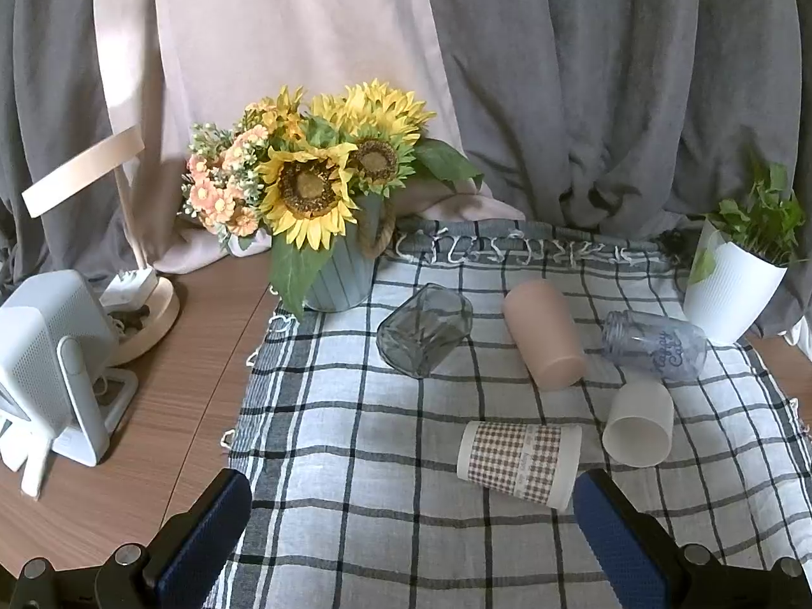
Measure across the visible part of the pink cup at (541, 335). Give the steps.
Real size ≈ 6.6 cm
Endpoints: (516, 345), (574, 323)
Apparent size = √((574 - 516)² + (345 - 323)²) = 62 px
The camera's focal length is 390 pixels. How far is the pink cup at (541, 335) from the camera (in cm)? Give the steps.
Depth = focal length × real size / apparent size = 390 × 6.6 / 62 = 41.5 cm
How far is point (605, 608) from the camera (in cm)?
24.0
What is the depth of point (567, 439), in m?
0.279
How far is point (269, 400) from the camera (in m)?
0.395
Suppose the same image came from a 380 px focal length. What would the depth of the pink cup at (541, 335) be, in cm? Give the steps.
Depth = focal length × real size / apparent size = 380 × 6.6 / 62 = 40.5 cm
